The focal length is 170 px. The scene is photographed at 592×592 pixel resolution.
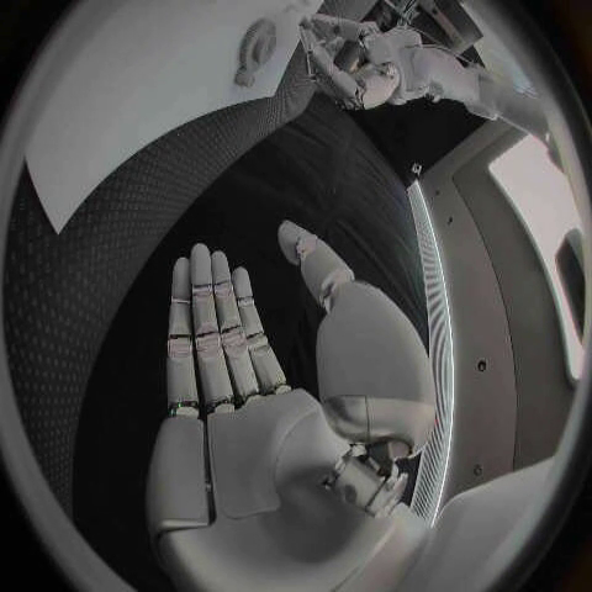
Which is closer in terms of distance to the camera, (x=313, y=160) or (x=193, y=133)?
(x=193, y=133)

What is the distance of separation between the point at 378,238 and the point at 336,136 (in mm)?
907

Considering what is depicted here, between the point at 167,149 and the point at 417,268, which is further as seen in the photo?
the point at 417,268

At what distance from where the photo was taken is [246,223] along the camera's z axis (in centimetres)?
66.9

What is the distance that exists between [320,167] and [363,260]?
0.602m

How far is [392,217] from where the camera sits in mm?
1462

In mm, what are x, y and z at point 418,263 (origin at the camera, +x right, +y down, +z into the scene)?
(1487, -301, 1584)

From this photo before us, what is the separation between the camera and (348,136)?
144.5cm

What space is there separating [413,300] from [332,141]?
4.514ft

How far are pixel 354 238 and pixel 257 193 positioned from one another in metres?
0.651

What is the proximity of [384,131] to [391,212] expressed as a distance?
1220 millimetres

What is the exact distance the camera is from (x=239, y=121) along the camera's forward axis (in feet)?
0.716

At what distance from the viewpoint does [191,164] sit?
17.8 centimetres

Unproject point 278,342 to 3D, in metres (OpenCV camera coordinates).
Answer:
(-0.045, 0.138, 0.610)

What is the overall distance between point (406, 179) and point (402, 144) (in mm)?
549

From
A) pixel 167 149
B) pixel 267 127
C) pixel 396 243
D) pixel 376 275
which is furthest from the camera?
pixel 396 243

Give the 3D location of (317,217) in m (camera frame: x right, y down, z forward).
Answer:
(0.153, -0.351, 0.893)

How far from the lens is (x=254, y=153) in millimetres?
786

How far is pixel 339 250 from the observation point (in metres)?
0.902

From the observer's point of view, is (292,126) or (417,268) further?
(417,268)

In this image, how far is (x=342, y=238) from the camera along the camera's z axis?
3.130 ft

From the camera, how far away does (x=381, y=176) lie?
161.4cm

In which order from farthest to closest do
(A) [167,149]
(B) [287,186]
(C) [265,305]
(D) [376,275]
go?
1. (D) [376,275]
2. (B) [287,186]
3. (C) [265,305]
4. (A) [167,149]
